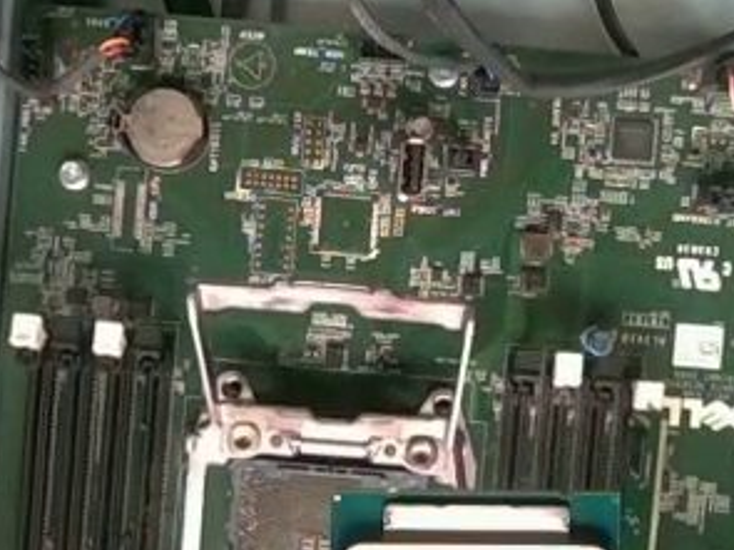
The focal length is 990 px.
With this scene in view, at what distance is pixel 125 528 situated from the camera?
0.270 metres

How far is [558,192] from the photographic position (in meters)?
0.263

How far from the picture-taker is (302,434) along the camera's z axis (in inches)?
10.21

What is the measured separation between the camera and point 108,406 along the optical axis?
265 mm

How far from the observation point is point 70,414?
26.6cm

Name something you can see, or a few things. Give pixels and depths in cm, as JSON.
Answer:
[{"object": "coin battery", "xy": [165, 120], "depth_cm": 25.9}]

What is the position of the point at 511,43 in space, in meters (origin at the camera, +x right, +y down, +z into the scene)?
(0.041, -0.065, 0.273)

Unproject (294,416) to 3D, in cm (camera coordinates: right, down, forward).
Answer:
(-1.8, 3.6, 25.5)

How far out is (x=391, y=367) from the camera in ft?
0.873

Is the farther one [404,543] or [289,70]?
[289,70]

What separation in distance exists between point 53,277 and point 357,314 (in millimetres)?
82

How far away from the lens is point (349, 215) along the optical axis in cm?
26.5

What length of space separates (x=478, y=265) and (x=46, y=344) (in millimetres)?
115

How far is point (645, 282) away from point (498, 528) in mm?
131

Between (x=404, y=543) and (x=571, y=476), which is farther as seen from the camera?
(x=571, y=476)

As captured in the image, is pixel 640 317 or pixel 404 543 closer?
pixel 404 543

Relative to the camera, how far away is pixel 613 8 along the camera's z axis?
0.263m

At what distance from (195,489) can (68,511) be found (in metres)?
0.034
